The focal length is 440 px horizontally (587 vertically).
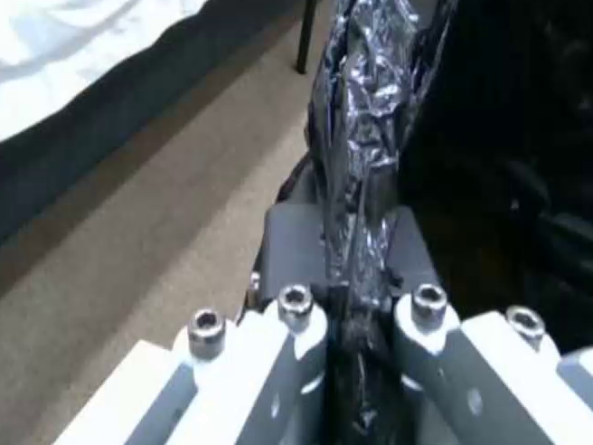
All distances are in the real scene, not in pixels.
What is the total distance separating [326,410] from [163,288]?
1.868ft

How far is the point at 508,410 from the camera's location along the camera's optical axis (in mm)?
72

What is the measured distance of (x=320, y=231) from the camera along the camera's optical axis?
116 millimetres

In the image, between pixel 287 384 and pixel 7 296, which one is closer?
pixel 287 384

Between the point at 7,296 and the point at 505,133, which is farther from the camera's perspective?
the point at 7,296

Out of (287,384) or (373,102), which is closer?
(287,384)

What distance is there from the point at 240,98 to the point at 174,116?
6.19 inches

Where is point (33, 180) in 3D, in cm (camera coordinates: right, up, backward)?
(-23.0, 2.8, -38.3)

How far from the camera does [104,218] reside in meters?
0.683

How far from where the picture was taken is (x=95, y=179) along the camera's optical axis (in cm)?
72.6

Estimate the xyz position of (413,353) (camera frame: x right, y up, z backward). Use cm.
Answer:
(2.4, -2.0, -9.2)

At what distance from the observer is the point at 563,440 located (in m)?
0.064

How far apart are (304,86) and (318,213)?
0.952m

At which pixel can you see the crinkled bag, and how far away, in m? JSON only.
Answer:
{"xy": [563, 97], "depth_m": 0.187}

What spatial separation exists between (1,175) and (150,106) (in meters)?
0.183

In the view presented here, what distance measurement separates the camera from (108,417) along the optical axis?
7.2 centimetres

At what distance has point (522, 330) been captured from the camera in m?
0.089

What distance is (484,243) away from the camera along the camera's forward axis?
22.1cm
